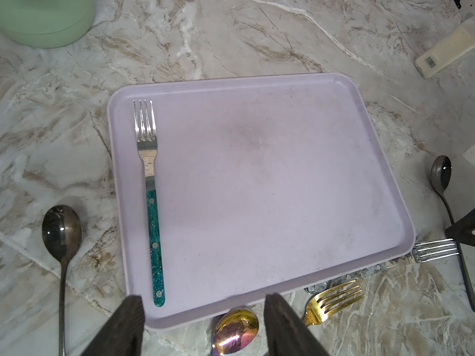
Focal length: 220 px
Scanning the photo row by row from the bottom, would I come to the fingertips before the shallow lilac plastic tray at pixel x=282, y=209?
Yes.

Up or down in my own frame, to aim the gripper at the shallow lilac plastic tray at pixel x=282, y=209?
Down.

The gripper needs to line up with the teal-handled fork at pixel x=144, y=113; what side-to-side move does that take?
8.0 cm left.

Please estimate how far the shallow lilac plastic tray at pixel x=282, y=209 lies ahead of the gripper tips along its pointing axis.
Approximately 17.8 cm.

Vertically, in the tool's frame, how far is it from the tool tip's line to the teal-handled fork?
2.5 cm up.

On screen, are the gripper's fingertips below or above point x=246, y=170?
Below.

